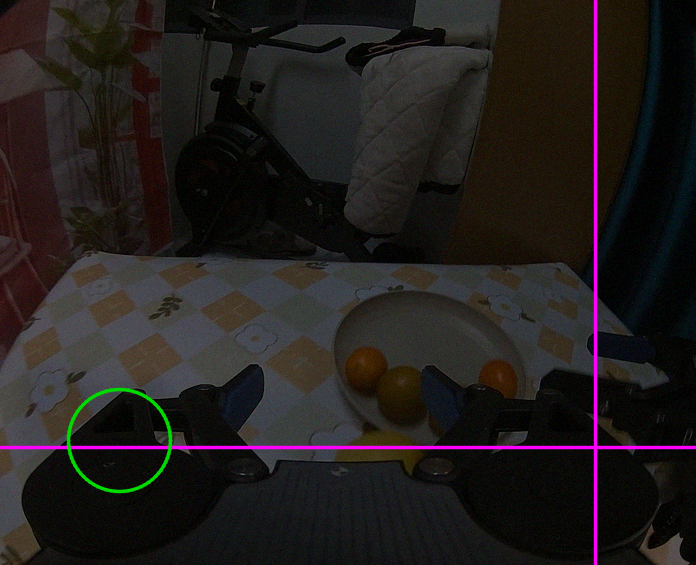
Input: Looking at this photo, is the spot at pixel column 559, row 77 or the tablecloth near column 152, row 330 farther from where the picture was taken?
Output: Looks like the spot at pixel column 559, row 77.
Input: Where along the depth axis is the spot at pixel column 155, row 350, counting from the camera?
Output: Estimated at 29.1 centimeters.
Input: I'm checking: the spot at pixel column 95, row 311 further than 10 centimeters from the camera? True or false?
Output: True.
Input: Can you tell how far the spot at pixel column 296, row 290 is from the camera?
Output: The spot at pixel column 296, row 290 sits about 39.9 centimeters away.
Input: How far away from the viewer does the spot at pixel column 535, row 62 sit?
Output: The camera is 38.7 centimeters from the spot at pixel column 535, row 62.
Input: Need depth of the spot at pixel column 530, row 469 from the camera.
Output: 5.1 centimeters from the camera.
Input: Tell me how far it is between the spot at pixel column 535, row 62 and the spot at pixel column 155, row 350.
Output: Approximately 72.0 centimeters.
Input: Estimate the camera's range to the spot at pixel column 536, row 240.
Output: 57.6 centimeters or so.
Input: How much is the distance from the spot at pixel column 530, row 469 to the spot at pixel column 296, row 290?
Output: That's roughly 36.2 centimeters.
